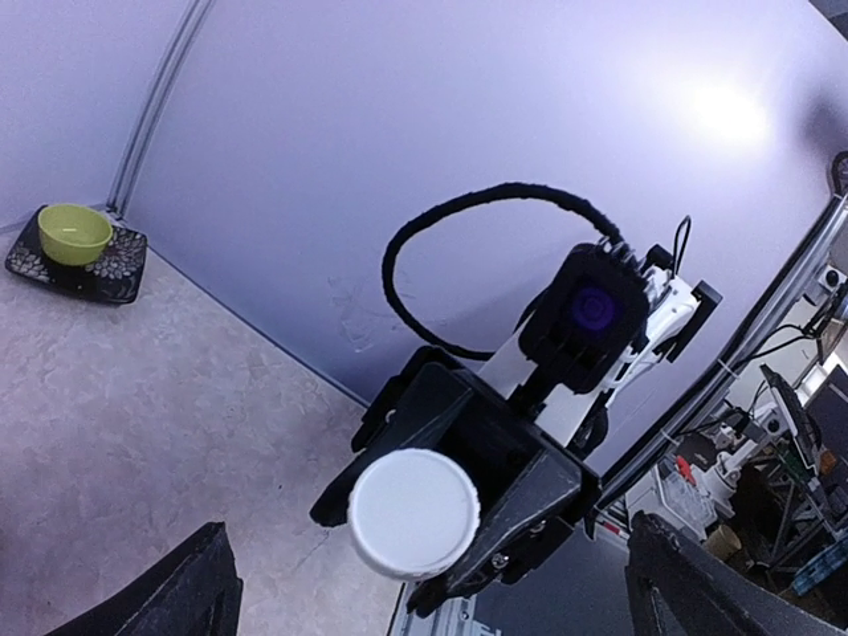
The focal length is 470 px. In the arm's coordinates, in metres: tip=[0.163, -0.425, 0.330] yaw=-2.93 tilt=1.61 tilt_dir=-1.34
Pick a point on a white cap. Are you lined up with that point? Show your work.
White cap: at (414, 513)
Where the gripper would land, going straight down: (431, 550)
Gap right in the image ≈ -0.007 m
Gap up in the image ≈ 0.006 m
Image right, in the arm's axes = (cos(yaw), sin(yaw)) = (cos(-2.93), sin(-2.93)) = (-0.978, -0.210)
Image up, in the arm's axes = (-sin(yaw), cos(yaw)) = (0.210, -0.978)
Move = gap right * image right + gap up * image up = -0.007 * (-0.978, -0.210) + 0.006 * (0.210, -0.978) = (0.008, -0.004) m
New position = tip + move = (0.163, -0.425) + (0.008, -0.004) = (0.171, -0.429) m
Distance to move = sqrt(0.008^2 + (-0.004)^2) = 0.009 m
Lined up (within 0.02 m)? 0.009 < 0.02, so yes
